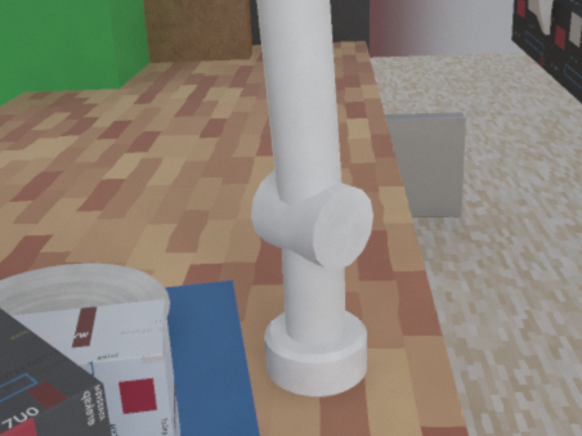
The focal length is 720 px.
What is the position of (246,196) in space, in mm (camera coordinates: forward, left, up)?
(869, 54, 27)

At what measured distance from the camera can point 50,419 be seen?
0.21 m

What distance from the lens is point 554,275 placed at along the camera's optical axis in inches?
75.60

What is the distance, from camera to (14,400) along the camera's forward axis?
0.696 ft

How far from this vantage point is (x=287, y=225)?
18.51 inches

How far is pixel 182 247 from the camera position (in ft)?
2.44

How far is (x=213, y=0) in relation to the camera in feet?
5.29

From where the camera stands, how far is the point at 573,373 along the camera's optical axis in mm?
1534

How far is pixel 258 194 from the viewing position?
0.49m

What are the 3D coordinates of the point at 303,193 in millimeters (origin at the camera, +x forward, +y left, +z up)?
(462, -7, 16)

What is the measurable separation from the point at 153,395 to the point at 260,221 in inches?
5.65

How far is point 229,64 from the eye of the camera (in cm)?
161.3

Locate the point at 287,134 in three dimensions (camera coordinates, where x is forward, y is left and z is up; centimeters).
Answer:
(44.7, 0.2, 5.2)
